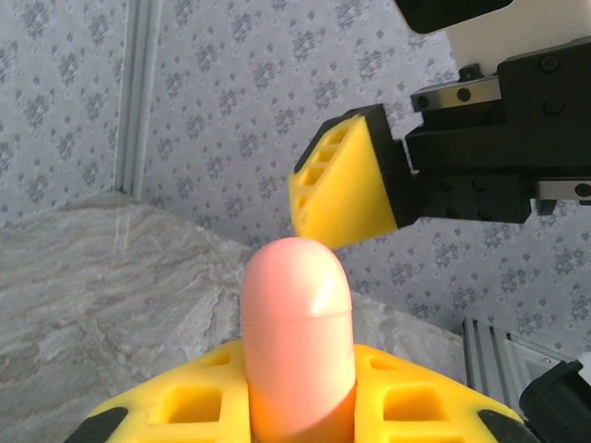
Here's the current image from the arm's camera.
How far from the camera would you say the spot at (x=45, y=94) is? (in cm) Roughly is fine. I'd say 59 centimetres.
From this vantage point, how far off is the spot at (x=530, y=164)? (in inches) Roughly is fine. The camera is 5 inches from the spot at (x=530, y=164).
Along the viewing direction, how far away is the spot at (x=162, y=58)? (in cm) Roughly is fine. 72 centimetres from the camera.
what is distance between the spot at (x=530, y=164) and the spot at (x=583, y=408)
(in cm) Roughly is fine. Roughly 30 centimetres.
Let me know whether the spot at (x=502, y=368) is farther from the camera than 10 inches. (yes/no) Yes.
